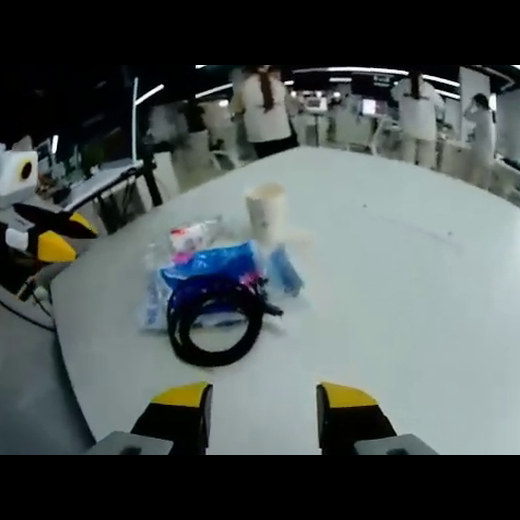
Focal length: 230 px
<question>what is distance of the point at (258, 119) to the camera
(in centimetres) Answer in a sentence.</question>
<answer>The camera sees the point at (258, 119) at a depth of 172.1 cm.</answer>
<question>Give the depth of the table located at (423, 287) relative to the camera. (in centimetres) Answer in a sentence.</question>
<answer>The table located at (423, 287) is at a depth of 25.7 cm.</answer>
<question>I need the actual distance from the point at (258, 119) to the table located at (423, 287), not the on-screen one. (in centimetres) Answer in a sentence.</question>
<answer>The vector from the point at (258, 119) to the table located at (423, 287) has a length of 193.8 cm.</answer>
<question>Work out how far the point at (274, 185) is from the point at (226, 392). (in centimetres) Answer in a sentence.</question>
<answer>The point at (274, 185) and the point at (226, 392) are 31.0 cm apart.</answer>
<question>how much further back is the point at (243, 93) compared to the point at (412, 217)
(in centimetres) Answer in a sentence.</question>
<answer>Subtracting the depth of the point at (412, 217) from that of the point at (243, 93) gives 119.3 cm.</answer>
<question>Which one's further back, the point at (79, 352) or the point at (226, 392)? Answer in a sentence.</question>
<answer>Of the pair the point at (79, 352) and the point at (226, 392), the one farther out is the point at (79, 352).</answer>
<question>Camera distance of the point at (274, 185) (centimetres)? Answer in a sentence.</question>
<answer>The z-distance from the camera to the point at (274, 185) is 36.9 cm.</answer>
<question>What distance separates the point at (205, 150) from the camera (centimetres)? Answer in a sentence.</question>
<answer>The photo places the point at (205, 150) at a depth of 400.3 cm.</answer>
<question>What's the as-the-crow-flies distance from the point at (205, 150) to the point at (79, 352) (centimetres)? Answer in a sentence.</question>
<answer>Taking depth into account, the point at (205, 150) and the point at (79, 352) are 444.7 cm apart.</answer>
